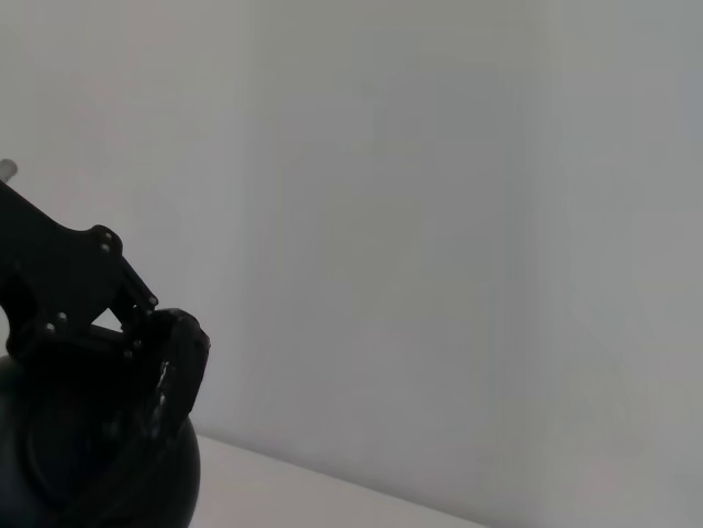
Input: How far apart, point to point, are the bare pale grey wall @ x=439, y=220 and the point at x=514, y=235? In centimeters, please.
Output: Straight line: 6 cm.
Input: Estimate depth: the bare pale grey wall @ x=439, y=220. In centimeters, please.
Output: Estimated at 48 cm.
Input: How far does the camera sit from the point at x=248, y=484? In centimeters, please.
Output: 54 cm.
Input: quick check: the point at x=674, y=124 or the point at x=254, y=359 closer to cam?
Output: The point at x=674, y=124 is closer to the camera.
Input: What's the distance to the point at x=280, y=477 from the camera position? In centimeters, please.
Output: The point at x=280, y=477 sits about 55 cm away.
Input: What's the range from the camera to the point at x=222, y=25? In centimeters, please.
Output: That's 58 cm.
Input: i need the depth for the point at x=514, y=235
In centimeters, please.
Output: Around 45 cm.
